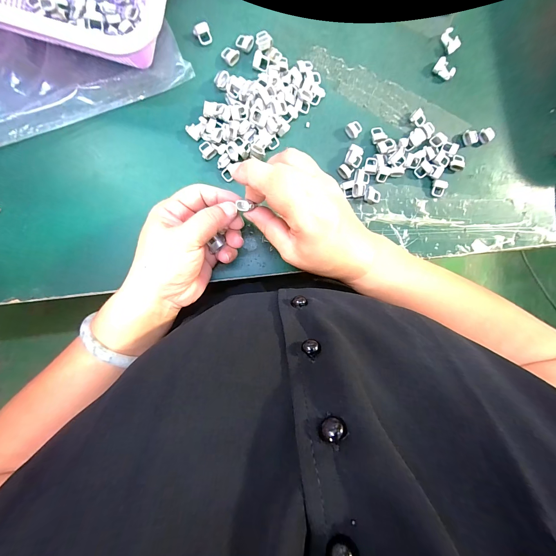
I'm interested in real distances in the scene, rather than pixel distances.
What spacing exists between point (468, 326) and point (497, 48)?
1.035 ft

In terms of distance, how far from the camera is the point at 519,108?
30.6 cm

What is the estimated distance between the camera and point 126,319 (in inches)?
8.35

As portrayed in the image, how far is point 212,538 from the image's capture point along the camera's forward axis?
102 millimetres

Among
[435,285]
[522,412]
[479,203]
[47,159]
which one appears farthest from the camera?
[479,203]

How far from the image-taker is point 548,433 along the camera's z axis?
0.133 metres

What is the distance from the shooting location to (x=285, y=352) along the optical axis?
0.158 metres

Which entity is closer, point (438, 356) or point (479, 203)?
point (438, 356)

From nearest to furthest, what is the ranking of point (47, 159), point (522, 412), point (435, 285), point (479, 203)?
point (522, 412) → point (435, 285) → point (47, 159) → point (479, 203)

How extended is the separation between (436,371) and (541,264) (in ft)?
4.750

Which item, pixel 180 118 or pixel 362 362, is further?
pixel 180 118

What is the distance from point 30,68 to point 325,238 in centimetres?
33.6

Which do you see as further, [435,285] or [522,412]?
[435,285]

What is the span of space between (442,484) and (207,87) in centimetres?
35.9

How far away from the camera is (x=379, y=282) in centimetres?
22.4

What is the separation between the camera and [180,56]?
0.884ft

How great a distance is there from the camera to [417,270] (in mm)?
236

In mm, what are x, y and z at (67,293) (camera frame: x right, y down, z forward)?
(-211, 15, 268)

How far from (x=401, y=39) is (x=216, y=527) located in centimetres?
43.3

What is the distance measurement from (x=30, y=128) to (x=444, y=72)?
42.6 cm

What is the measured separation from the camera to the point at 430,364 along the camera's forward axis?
15.3cm

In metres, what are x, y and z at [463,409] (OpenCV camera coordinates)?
(0.092, 0.065, 0.133)

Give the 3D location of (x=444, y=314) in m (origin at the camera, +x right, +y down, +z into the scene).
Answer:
(0.144, 0.032, 0.232)
